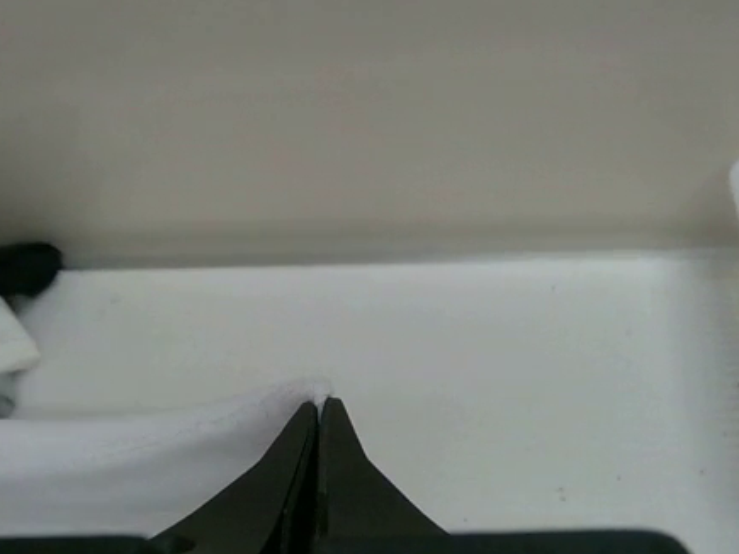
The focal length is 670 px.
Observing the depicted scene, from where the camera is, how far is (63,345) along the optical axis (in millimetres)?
690

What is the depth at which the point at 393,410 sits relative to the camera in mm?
581

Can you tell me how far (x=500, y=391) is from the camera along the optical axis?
58.0 centimetres

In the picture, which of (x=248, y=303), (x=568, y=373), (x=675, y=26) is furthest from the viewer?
(x=248, y=303)

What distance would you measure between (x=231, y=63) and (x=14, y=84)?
220 millimetres

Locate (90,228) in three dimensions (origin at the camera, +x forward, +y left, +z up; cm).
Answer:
(76.4, 32.1, 5.6)

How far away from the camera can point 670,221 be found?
0.639 m

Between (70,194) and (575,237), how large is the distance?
534 millimetres

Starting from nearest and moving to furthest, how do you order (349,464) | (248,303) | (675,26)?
(349,464) < (675,26) < (248,303)

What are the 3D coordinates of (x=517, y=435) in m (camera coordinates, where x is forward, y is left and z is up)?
(0.548, -0.122, -0.132)

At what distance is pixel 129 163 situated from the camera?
0.679 meters

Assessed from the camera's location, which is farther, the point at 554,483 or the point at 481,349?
the point at 481,349

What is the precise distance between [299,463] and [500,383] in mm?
500

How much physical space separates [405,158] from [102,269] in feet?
1.247

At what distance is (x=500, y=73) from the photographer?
21.68 inches

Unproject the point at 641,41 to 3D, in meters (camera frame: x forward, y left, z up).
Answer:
(0.516, -0.201, 0.174)

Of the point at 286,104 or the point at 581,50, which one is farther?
the point at 286,104

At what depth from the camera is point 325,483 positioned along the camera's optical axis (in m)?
0.096

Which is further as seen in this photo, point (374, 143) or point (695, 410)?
point (374, 143)

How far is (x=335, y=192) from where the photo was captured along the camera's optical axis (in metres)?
0.670

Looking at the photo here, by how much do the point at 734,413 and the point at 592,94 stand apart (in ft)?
0.920

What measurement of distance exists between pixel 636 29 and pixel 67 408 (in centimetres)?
59.3

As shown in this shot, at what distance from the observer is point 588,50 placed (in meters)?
0.525
